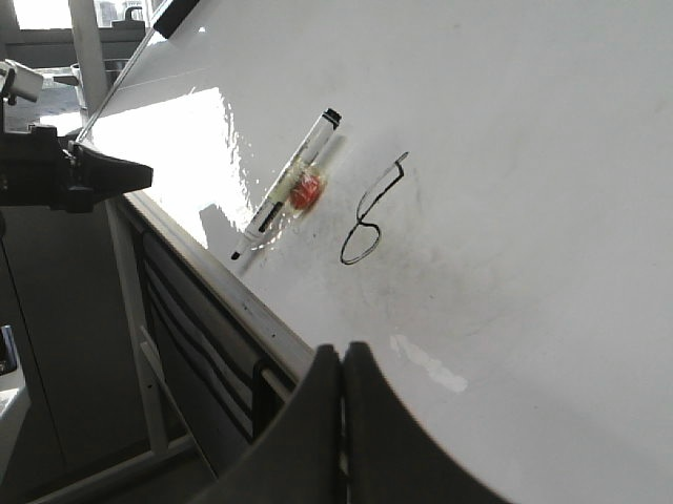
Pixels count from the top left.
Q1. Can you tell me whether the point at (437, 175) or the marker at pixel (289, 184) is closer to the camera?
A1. point at (437, 175)

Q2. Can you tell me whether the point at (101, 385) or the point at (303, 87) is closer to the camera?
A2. point at (303, 87)

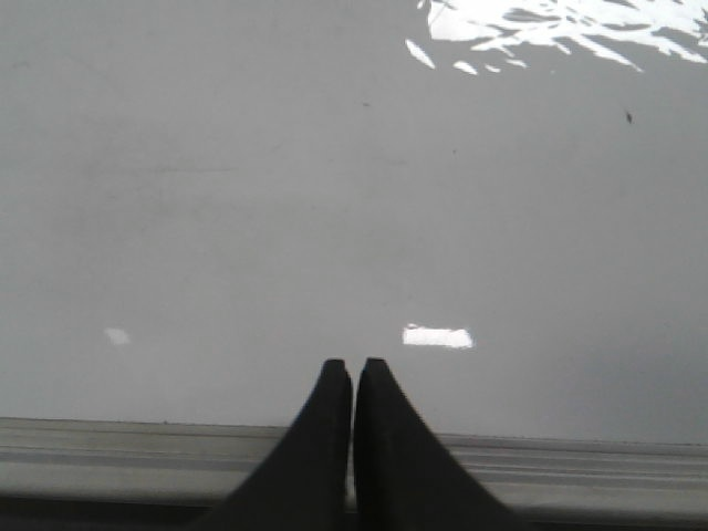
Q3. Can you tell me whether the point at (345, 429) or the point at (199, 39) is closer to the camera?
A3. point at (345, 429)

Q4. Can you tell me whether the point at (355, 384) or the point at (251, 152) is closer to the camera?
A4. point at (355, 384)

